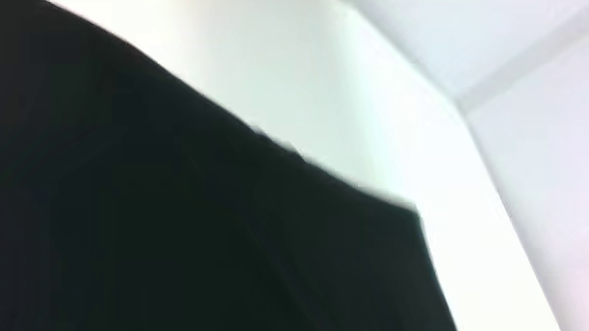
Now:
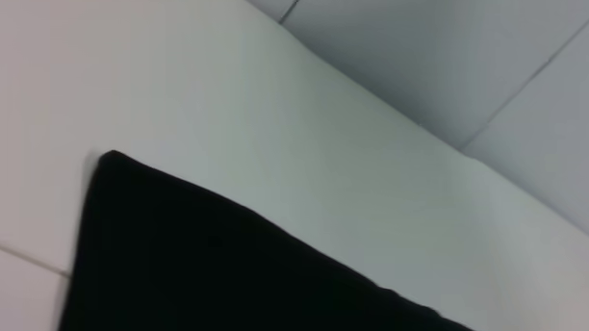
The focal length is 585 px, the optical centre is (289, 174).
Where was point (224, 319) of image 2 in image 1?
[117, 156]
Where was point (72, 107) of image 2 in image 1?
out of view
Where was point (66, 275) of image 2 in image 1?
out of view
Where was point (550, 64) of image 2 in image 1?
out of view
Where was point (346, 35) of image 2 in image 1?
out of view
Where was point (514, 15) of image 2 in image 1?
out of view
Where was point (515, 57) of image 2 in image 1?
out of view
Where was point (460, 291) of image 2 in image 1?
[328, 140]
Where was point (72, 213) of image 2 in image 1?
out of view
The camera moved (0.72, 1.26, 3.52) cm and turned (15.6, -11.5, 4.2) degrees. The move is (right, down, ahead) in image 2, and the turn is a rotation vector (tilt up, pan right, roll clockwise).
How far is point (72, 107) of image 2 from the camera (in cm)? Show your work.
In image 1: out of view, so can't triangulate
Depth ≈ 38.9 cm
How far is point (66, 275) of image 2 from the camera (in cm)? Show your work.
In image 1: out of view, so can't triangulate
Depth ≈ 29.0 cm
